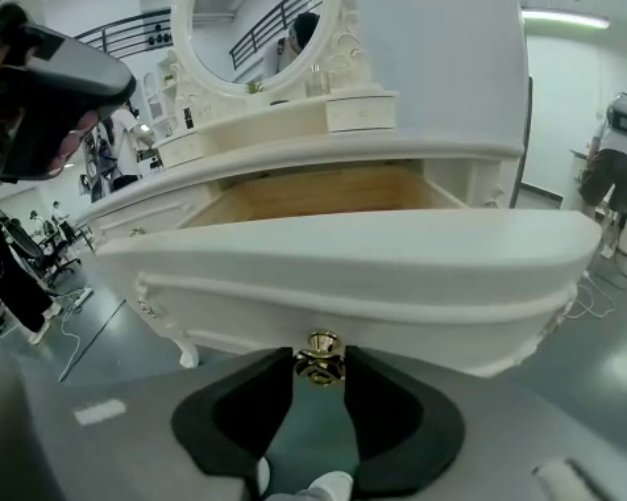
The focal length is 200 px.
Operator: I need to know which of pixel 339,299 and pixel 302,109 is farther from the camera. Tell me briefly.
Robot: Farther: pixel 302,109
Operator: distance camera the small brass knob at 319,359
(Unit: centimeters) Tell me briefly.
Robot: About 9.9 cm.
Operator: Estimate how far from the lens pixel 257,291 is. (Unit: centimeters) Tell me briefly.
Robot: It's 10.4 cm away.
